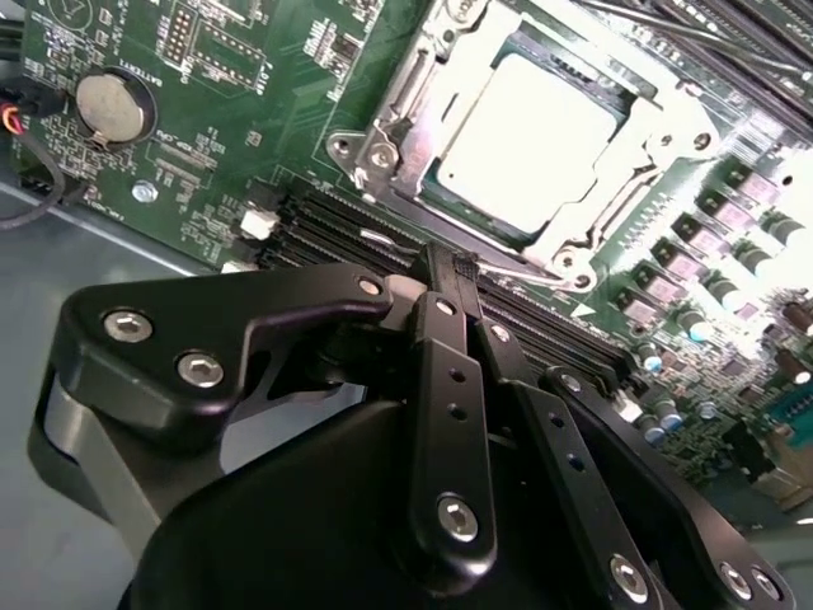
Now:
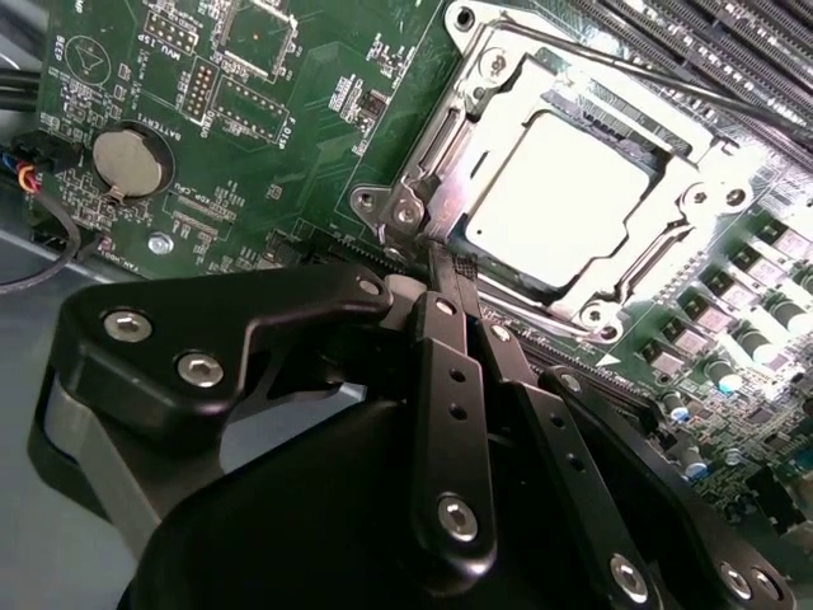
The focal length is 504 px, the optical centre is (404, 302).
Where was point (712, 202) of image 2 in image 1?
[678, 146]
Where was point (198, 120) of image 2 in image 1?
[178, 65]
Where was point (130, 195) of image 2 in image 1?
[113, 140]
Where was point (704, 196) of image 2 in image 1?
[670, 139]
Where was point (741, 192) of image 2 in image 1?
[707, 136]
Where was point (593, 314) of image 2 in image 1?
[566, 261]
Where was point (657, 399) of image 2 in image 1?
[632, 351]
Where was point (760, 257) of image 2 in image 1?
[726, 201]
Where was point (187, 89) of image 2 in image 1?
[167, 34]
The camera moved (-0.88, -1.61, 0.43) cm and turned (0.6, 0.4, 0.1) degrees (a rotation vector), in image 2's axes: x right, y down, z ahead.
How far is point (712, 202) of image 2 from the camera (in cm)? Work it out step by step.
Same point in image 1: (678, 146)
Lens distortion: small
With the camera's turn undone = (678, 146) rotated by (-0.6, -0.4, -0.1) degrees = (672, 152)
Disparity in y = 152 − 202 = -50 px
Pixels from centre = 152 − 302 = -150 px
Depth = (focal length × move down − pixels from centre × move ahead) / disparity = (504 × (-1.61) − (-150) × 0.43) / (-50) = (-811.44 − (-64.5)) / (-50) = -746.94 / (-50) = 14.9 cm
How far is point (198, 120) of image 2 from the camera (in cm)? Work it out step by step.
Same point in image 1: (178, 65)
Lens distortion: small
With the camera's turn undone = (178, 65) rotated by (-0.6, -0.4, -0.1) degrees = (174, 71)
Disparity in y = 71 − 120 = -49 px
Pixels from centre = 71 − 302 = -231 px
Depth = (focal length × move down − pixels from centre × move ahead) / disparity = (504 × (-1.61) − (-231) × 0.43) / (-49) = (-811.44 − (-99.33)) / (-49) = -712.11 / (-49) = 14.5 cm
